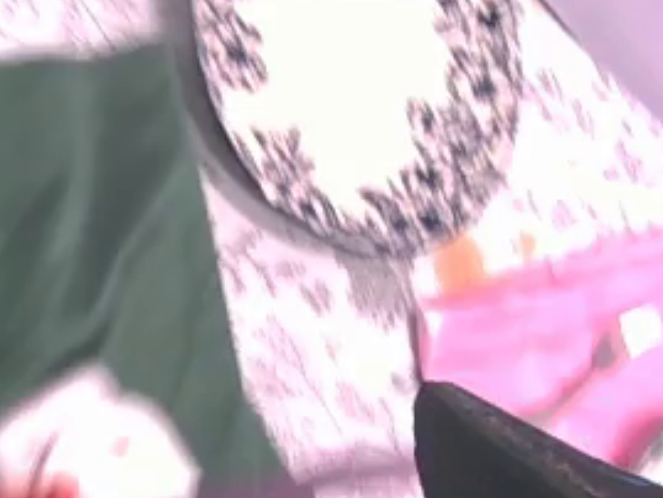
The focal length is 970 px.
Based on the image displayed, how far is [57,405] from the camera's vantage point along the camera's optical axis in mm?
218

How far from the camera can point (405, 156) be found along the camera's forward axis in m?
0.52

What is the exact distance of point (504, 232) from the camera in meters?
0.58

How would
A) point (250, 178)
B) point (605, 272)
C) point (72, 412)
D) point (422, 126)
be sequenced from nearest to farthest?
point (72, 412) → point (250, 178) → point (422, 126) → point (605, 272)

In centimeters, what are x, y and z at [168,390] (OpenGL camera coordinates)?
(-7.2, -6.3, -42.3)

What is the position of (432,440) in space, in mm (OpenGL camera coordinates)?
(14, -28, -148)

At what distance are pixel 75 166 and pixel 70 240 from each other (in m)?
0.03

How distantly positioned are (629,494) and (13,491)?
0.14 m

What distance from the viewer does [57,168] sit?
0.40 meters

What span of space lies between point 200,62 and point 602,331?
1.048ft

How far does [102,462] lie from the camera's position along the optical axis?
21.8 centimetres

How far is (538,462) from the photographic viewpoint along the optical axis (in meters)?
0.11

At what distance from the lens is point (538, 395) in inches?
22.72

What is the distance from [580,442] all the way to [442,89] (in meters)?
0.22

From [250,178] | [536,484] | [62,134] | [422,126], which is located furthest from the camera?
[422,126]

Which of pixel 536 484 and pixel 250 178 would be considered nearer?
pixel 536 484

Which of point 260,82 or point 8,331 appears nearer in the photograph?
point 8,331

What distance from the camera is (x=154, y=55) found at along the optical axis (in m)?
0.44

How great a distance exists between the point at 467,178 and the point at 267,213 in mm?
123

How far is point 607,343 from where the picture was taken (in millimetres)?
622

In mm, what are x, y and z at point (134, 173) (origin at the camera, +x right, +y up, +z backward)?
(-87, 33, -422)

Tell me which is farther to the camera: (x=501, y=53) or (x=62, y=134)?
(x=501, y=53)

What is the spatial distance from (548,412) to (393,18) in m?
0.24
